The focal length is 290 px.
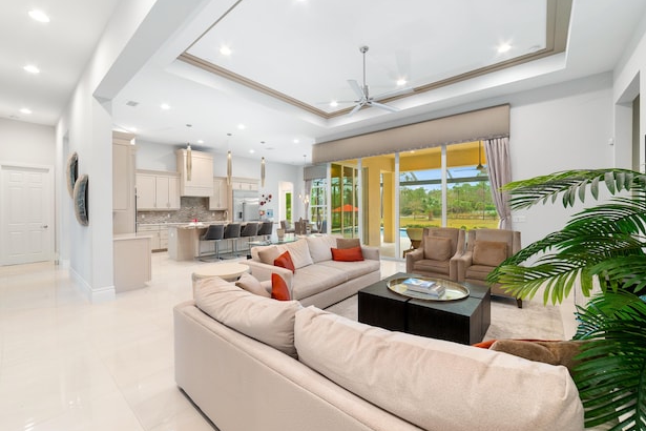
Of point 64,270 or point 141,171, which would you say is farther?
point 141,171

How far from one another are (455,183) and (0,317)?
6.80 metres

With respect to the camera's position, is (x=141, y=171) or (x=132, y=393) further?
(x=141, y=171)

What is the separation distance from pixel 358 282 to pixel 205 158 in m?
6.63

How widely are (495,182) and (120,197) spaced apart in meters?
6.12

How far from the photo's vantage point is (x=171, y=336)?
9.29 feet

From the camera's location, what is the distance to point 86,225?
3.98 metres

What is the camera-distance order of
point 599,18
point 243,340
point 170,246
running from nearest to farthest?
point 243,340
point 599,18
point 170,246

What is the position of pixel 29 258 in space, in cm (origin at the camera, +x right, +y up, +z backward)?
(-634, -92, -626)

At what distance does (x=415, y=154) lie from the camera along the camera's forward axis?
20.4 ft

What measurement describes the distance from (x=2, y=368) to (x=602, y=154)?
700cm

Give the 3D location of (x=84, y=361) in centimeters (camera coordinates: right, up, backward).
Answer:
(-194, -118, -237)

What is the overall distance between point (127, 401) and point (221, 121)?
17.5 feet

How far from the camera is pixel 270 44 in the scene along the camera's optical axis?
12.0ft

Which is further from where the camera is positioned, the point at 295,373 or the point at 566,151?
the point at 566,151

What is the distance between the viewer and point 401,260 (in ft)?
21.2

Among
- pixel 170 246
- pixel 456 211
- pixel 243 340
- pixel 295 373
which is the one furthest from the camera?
pixel 170 246

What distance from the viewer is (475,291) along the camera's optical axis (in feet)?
9.52

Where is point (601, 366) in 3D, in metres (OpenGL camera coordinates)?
(0.63, -0.34, -0.68)

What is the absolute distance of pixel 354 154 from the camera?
6700 mm

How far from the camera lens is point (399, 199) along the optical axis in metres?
6.42

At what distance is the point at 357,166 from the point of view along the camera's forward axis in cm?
708

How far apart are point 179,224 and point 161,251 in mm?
904
